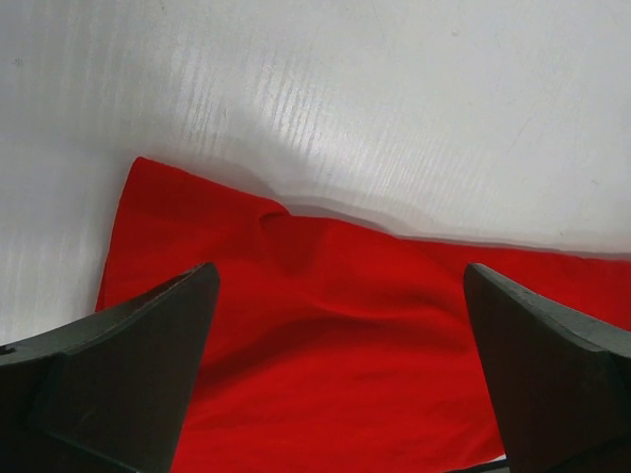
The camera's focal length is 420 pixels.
[request] Range to the cloth at (342, 367)? Answer in a sentence.
[reply] The cloth at (342, 367) appears at a camera distance of 211 millimetres.
